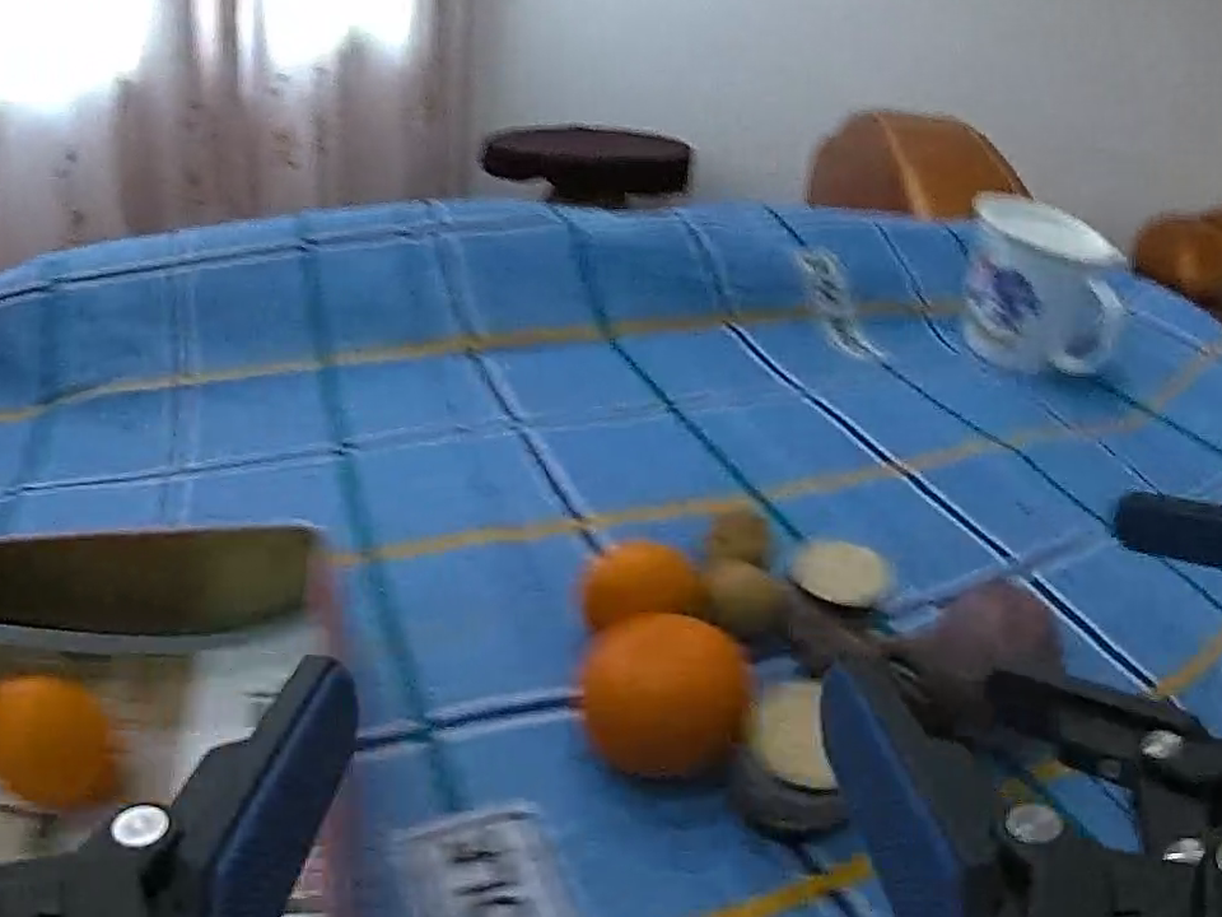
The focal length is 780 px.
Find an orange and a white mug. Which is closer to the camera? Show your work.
Orange: pixel (667, 684), depth ≈ 18.4 cm
White mug: pixel (1041, 310), depth ≈ 42.0 cm
Comparison: 18.4 < 42.0
Closer: orange
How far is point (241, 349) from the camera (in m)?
0.38
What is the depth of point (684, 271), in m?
0.45
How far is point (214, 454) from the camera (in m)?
0.32
